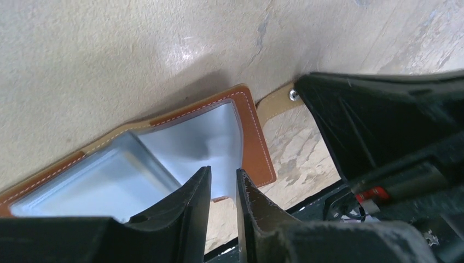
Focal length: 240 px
Operator: Does aligning the hand with the card holder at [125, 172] involve moving right? True or false?
Robot: false
